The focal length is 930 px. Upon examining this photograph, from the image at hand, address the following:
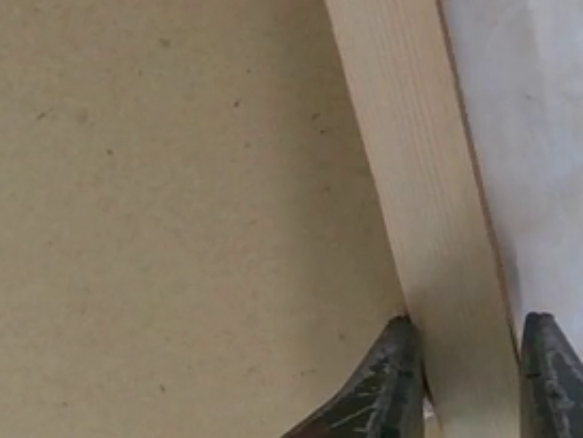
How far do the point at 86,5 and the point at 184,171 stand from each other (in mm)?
29

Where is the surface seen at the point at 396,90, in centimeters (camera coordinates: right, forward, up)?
(1.7, 14.7, 2.0)

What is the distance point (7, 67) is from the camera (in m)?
0.153

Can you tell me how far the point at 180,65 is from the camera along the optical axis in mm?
151

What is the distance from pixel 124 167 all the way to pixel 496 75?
0.201 feet

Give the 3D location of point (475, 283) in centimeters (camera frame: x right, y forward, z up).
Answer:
(3.1, 15.4, -1.1)

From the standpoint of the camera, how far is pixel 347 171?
154 millimetres

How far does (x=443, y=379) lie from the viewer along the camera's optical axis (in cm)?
16.1

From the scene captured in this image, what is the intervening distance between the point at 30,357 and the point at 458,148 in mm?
82

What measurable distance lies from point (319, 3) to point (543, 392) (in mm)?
71

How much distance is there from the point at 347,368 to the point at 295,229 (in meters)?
0.028

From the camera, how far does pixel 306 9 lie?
5.71 inches

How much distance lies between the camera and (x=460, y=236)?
0.499 ft

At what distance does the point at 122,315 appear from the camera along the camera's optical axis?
16.7 cm

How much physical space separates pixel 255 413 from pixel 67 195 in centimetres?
5.0

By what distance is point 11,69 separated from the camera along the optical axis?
154 mm

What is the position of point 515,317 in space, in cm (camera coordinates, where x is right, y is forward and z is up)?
(4.0, 15.9, -1.7)

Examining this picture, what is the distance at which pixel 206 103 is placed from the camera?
153 millimetres
